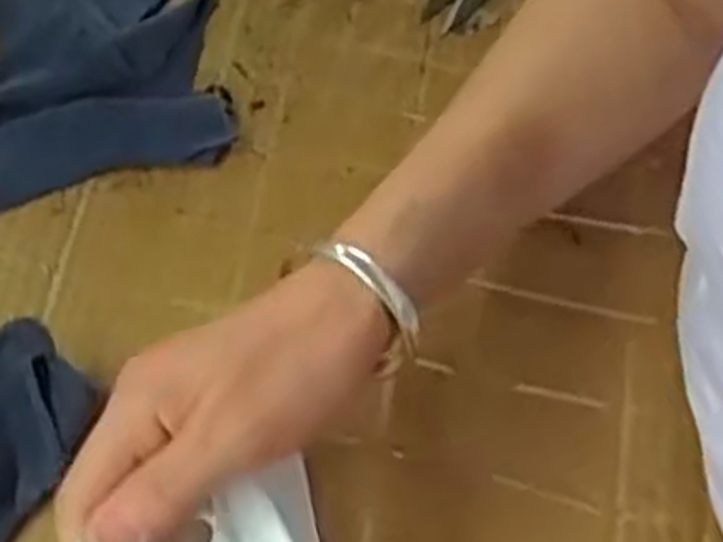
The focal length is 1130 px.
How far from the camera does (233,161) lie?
1.662 feet

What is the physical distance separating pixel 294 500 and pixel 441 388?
12.0 cm

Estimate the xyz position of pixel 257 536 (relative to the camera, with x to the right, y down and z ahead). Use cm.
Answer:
(-3.3, 8.3, 35.8)

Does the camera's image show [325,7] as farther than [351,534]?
Yes

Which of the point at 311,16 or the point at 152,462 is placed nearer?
the point at 152,462

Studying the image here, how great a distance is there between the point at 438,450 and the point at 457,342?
0.151 ft

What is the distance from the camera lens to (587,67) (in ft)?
1.38

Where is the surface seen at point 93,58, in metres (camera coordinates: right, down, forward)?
(-0.123, -0.097, 0.503)

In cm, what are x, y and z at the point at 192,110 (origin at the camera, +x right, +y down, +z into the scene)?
(-7.8, -7.4, 51.3)

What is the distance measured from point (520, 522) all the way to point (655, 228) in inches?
5.64

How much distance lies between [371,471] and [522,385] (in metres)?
0.07

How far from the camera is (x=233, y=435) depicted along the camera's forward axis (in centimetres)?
34.5

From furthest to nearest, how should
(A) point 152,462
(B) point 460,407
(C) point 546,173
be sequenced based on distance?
1. (B) point 460,407
2. (C) point 546,173
3. (A) point 152,462

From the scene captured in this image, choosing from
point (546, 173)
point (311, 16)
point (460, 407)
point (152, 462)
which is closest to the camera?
point (152, 462)

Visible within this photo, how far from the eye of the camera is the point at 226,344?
1.158 feet

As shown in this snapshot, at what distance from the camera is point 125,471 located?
13.71 inches

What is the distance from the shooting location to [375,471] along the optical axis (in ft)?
1.48

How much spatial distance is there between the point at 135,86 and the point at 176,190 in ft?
0.17

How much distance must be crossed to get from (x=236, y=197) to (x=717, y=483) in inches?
8.76

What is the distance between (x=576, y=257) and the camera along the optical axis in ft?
1.64

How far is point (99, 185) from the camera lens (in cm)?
49.7

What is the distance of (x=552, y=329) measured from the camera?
0.49m

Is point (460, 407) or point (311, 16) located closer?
point (460, 407)
